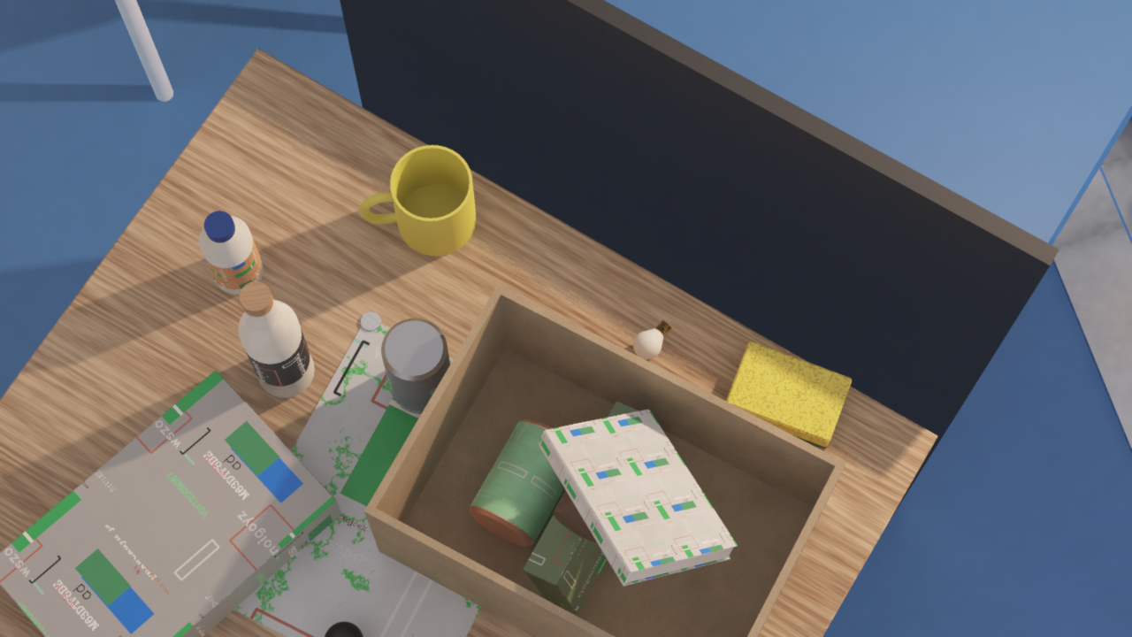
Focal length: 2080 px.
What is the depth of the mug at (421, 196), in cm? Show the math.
Actual size ~ 10.9 cm
Edge pixels: (392, 170), (469, 237)
Size in pixels = sqrt((469 - 392)**2 + (237 - 170)**2) = 102 px
Depth = focal length * actual size / size in pixels = 2080 * 10.9 / 102 = 222.3 cm
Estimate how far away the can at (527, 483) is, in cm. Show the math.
Actual size ~ 7.2 cm
Edge pixels: (495, 464), (557, 500)
Size in pixels = sqrt((557 - 495)**2 + (500 - 464)**2) = 72 px
Depth = focal length * actual size / size in pixels = 2080 * 7.2 / 72 = 208.0 cm
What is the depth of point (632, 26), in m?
2.133
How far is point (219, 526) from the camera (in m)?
2.073
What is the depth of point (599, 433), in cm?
199.3
